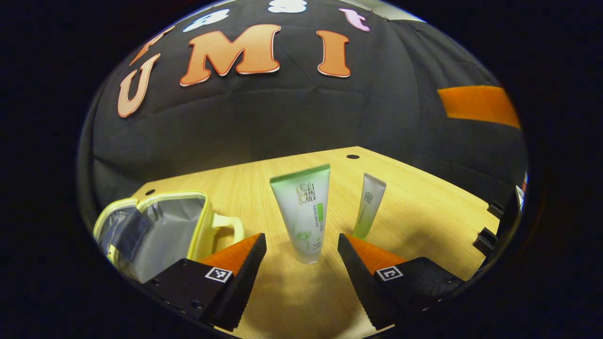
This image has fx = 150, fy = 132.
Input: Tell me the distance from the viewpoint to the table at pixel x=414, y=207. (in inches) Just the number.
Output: 10.9
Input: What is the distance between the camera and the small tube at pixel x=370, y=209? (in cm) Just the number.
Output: 17.3
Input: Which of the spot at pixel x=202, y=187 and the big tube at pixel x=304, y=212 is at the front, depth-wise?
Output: big tube at pixel x=304, y=212
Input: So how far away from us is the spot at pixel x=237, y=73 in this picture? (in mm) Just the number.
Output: 414
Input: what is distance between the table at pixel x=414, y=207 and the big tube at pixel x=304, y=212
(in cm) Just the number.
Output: 31.3
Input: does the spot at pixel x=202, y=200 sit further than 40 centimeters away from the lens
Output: no
